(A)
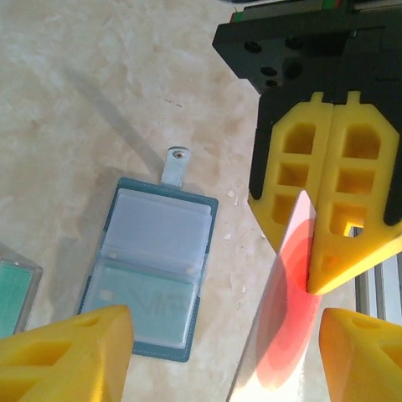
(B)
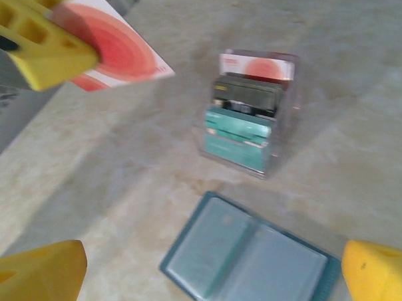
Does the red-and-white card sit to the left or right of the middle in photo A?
Right.

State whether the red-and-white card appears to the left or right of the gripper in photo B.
Left.

